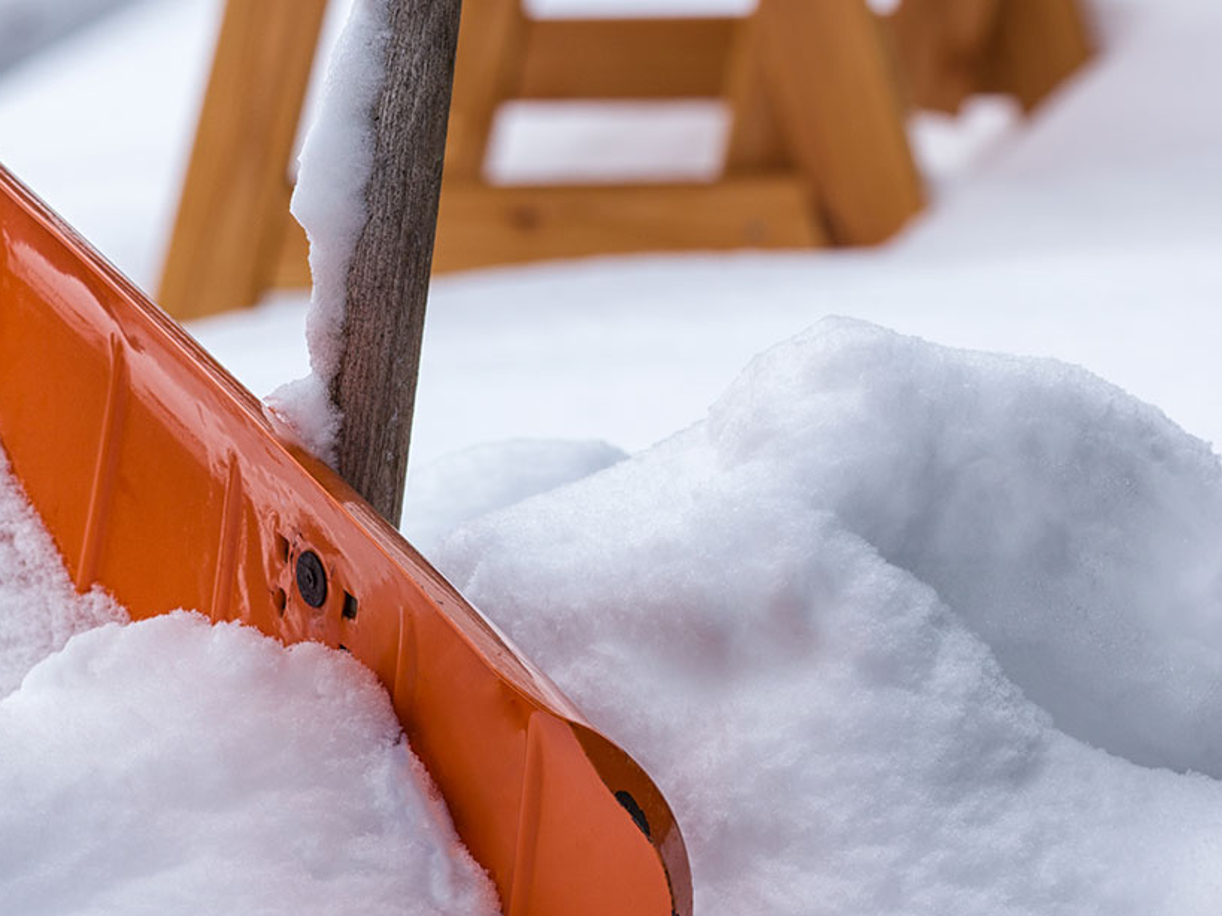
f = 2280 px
Measure the straight-line distance from the snow shovel @ (330, 581) to the wooden slat @ (602, 223). Answer in m. Answer in JSON.

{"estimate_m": 1.18}

